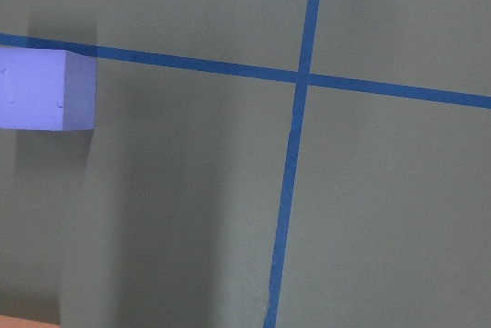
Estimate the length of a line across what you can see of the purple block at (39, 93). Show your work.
True span ~ 5.9 cm
Edges: (38, 129), (41, 48)
Span in pixels = sqrt((41 - 38)**2 + (129 - 48)**2) = 81 px
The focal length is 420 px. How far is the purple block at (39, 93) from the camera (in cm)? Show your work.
Depth = focal length * true span / span in pixels = 420 * 5.9 / 81 = 30.6 cm
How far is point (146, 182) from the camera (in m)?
0.369
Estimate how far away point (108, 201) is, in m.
0.369
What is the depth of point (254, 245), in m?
0.365
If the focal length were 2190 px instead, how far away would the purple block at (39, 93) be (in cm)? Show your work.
Depth = focal length * true span / span in pixels = 2190 * 5.9 / 81 = 159.5 cm
